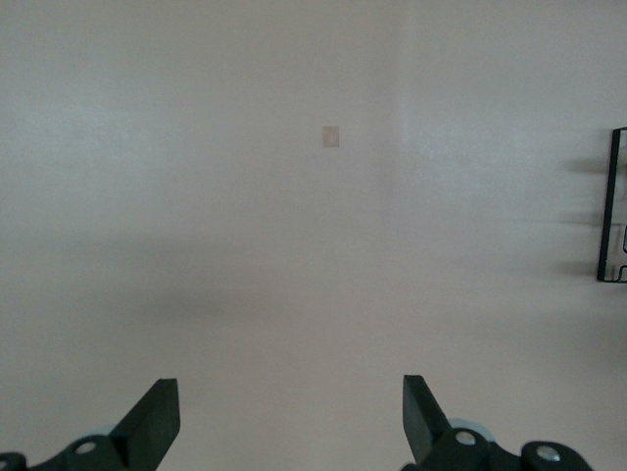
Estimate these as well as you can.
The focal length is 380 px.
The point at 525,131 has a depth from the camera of 54.5 cm.
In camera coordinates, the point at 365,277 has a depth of 56.8 cm.
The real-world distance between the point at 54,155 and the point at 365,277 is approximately 48.7 cm.
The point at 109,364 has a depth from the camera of 58.1 cm.
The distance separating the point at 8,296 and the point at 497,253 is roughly 73.8 cm.
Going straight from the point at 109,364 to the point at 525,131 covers 71.4 cm.
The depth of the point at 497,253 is 56.6 cm.
